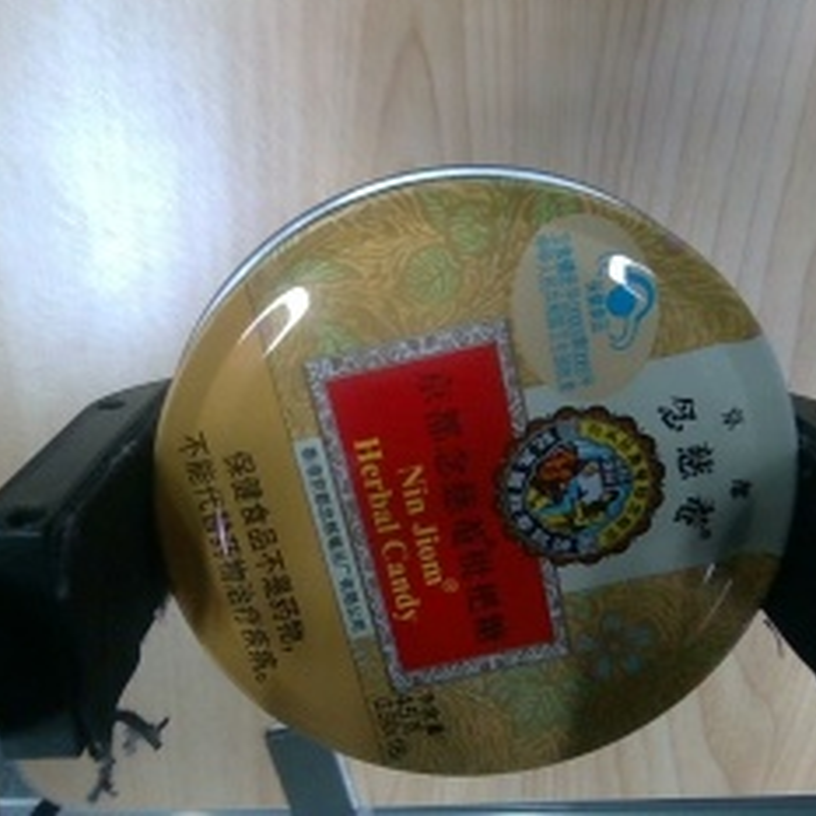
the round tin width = 2.7 inches
